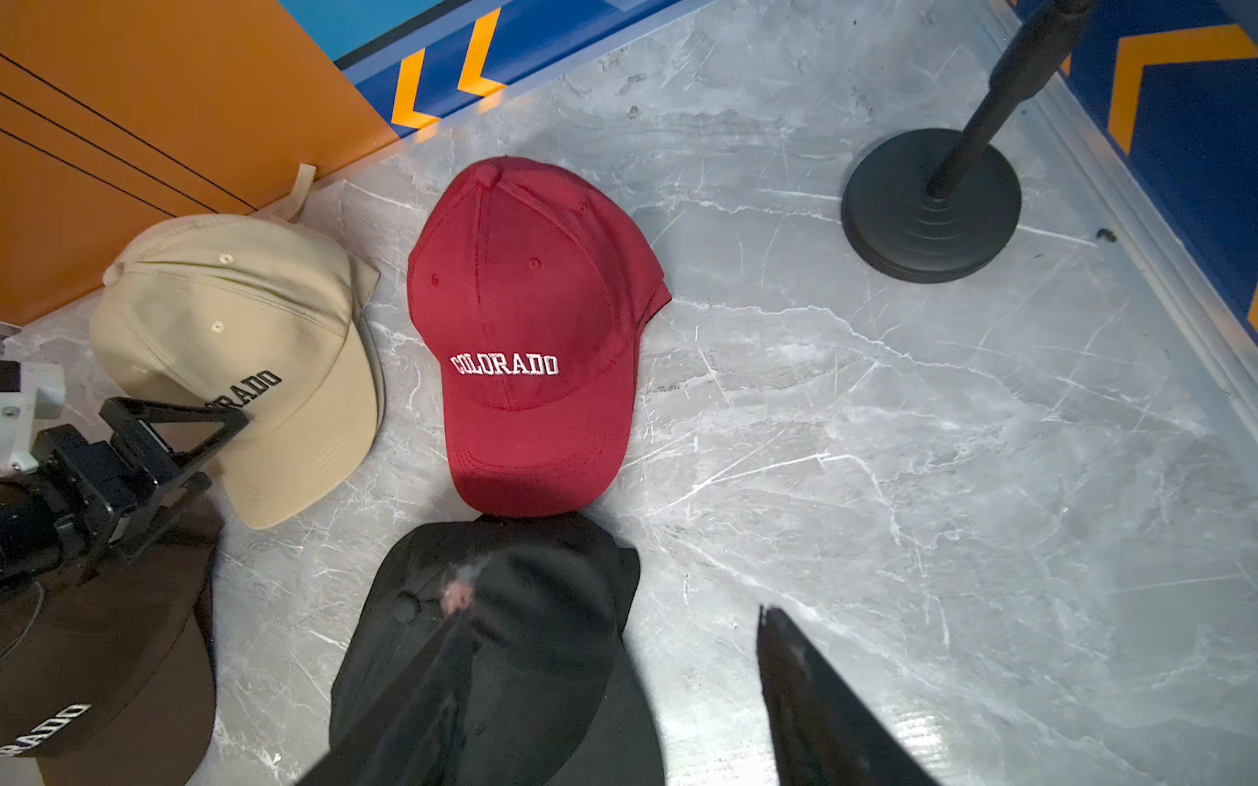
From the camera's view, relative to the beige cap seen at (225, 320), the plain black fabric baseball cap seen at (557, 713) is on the right.
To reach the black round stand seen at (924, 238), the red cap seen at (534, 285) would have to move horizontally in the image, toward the right.
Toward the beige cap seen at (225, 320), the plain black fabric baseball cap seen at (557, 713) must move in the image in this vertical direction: up.
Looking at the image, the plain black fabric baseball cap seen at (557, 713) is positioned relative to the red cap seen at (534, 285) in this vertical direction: down.
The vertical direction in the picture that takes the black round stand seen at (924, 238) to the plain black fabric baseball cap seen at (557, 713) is down.
